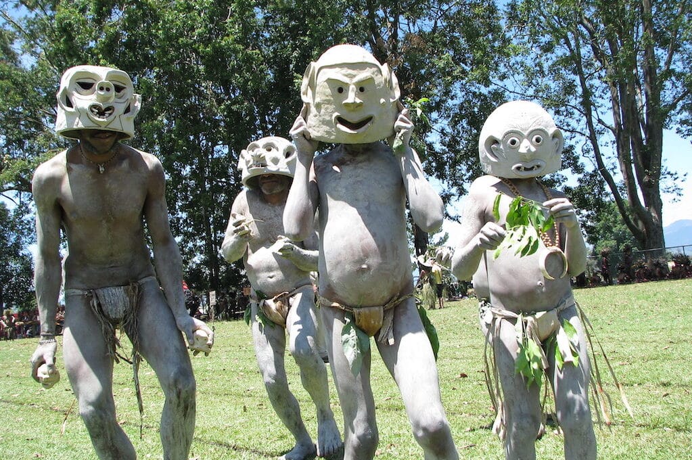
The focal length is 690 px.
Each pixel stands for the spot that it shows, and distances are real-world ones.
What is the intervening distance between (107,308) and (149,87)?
19.8m

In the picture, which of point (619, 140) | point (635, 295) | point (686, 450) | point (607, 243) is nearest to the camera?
point (686, 450)

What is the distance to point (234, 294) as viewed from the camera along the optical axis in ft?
93.2

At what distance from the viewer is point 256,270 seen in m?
5.89

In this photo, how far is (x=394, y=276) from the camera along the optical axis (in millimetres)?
3883

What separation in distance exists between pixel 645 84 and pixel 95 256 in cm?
2725

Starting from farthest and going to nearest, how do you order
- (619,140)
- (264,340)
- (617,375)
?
(619,140) > (617,375) > (264,340)

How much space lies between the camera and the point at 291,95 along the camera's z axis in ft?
84.1

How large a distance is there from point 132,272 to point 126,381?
6212mm

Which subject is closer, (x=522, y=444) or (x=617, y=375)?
(x=522, y=444)

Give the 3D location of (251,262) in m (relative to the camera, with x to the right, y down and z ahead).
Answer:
(-0.81, 0.28, 5.95)

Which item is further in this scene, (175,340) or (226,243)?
(226,243)

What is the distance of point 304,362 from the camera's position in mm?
5414

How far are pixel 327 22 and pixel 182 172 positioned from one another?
8.26 meters

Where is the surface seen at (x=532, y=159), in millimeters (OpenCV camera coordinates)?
(1144, -429, 4215)

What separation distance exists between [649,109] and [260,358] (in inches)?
1036

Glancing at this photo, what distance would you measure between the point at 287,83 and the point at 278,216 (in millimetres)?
20512

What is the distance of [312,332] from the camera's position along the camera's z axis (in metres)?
5.63

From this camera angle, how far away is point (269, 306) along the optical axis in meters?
5.71

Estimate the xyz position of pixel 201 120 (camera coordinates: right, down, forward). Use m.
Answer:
(-5.35, -4.06, 25.41)

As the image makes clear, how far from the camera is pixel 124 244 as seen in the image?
14.8 ft

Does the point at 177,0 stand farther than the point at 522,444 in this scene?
Yes

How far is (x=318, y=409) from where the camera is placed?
18.6ft
